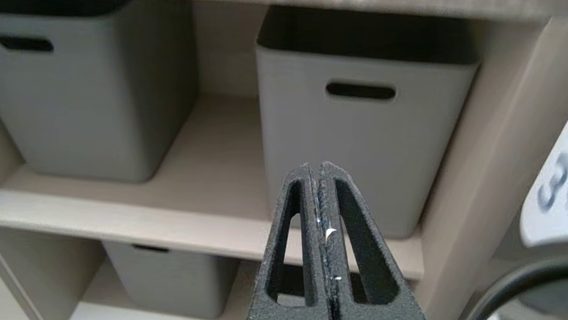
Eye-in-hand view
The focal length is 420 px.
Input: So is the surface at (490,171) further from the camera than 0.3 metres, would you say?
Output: Yep.
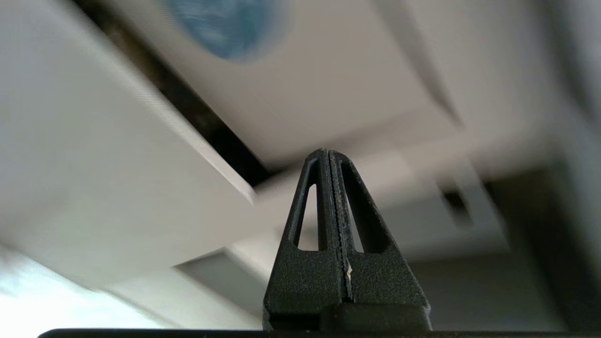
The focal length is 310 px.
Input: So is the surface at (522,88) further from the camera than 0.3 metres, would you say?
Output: Nope.
